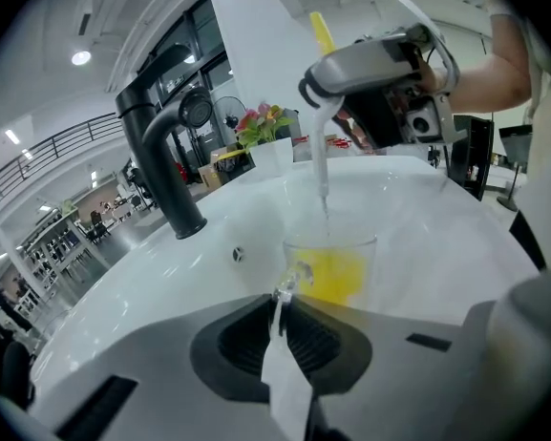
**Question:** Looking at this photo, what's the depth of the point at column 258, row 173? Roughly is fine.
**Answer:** 0.33 meters, roughly.

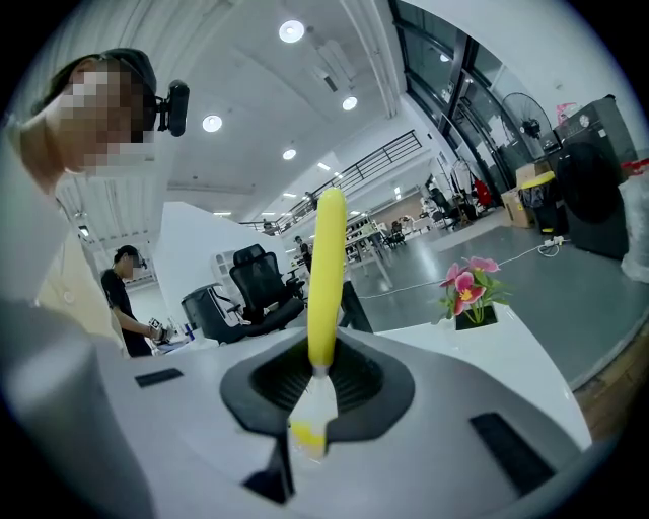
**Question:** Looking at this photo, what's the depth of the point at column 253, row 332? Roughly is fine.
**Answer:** 1.00 meters, roughly.

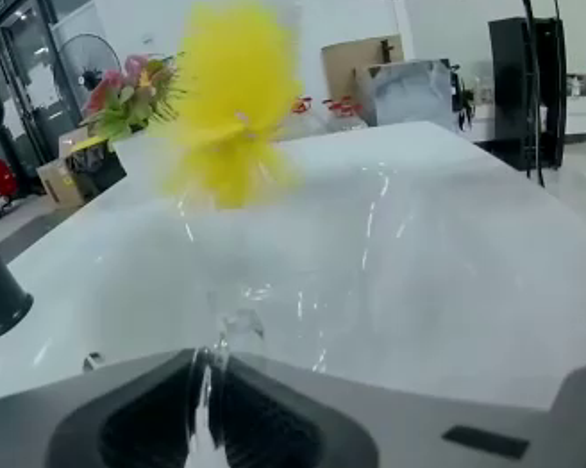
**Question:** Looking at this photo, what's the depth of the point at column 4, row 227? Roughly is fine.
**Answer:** 1.87 meters, roughly.

